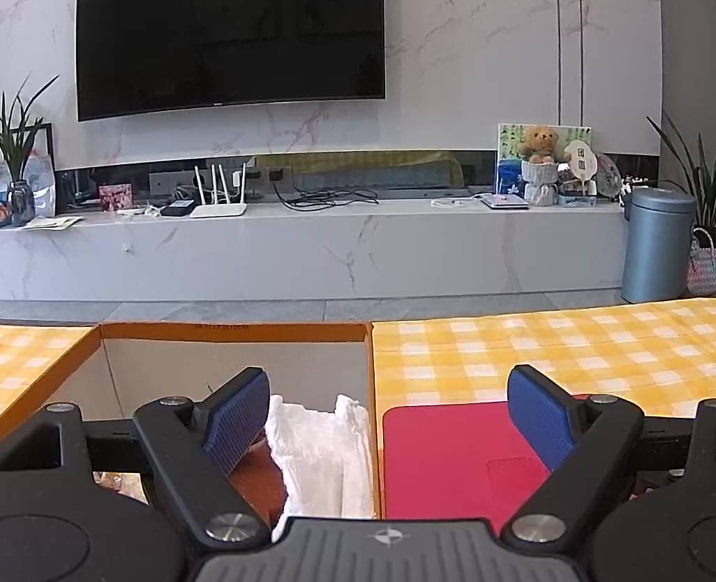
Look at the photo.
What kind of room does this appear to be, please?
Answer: A living room
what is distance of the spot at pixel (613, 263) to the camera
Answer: 1.79 meters.
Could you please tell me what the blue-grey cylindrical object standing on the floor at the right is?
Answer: It looks like a lidded trash bin.
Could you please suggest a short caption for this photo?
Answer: Gripper view of a living room
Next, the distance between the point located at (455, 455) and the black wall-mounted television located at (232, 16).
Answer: 1.83 meters.
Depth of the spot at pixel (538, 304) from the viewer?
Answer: 1.73 meters.
